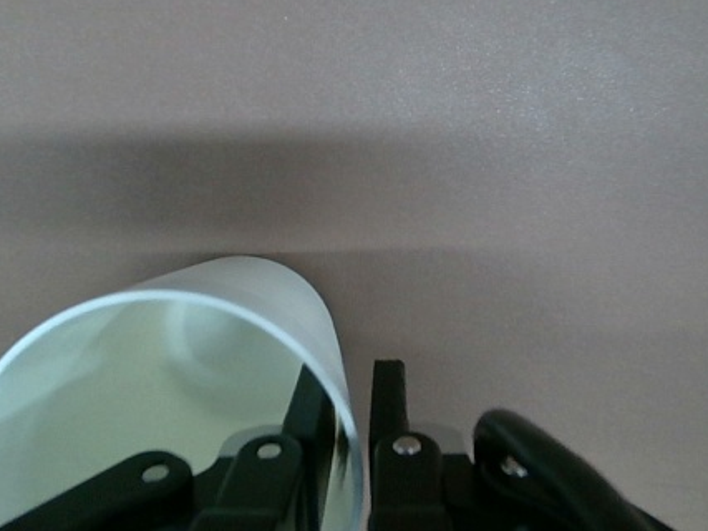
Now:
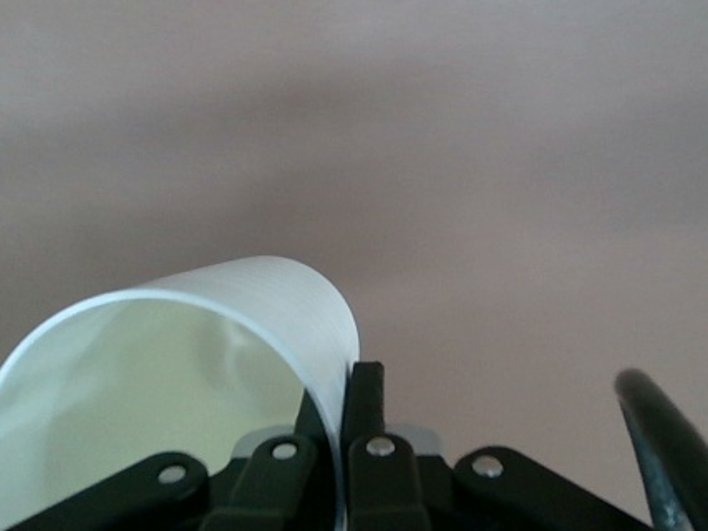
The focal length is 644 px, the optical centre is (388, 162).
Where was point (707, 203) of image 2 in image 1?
hidden
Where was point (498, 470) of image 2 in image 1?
on the gripper
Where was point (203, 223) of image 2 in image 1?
out of view
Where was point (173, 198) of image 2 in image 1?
out of view
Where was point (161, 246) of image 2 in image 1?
out of view
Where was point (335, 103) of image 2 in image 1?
out of view
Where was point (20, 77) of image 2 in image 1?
out of view
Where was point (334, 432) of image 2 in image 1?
on the gripper
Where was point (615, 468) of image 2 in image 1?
out of view
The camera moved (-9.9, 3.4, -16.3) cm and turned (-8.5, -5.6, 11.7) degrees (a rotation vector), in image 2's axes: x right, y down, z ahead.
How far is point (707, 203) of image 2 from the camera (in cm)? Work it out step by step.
Same point in image 1: hidden, so can't triangulate
Depth by eye ≈ 37.2 cm
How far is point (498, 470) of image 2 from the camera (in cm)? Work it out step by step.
Same point in image 1: it moves with the camera, so can't triangulate
Depth by eye ≈ 10.7 cm
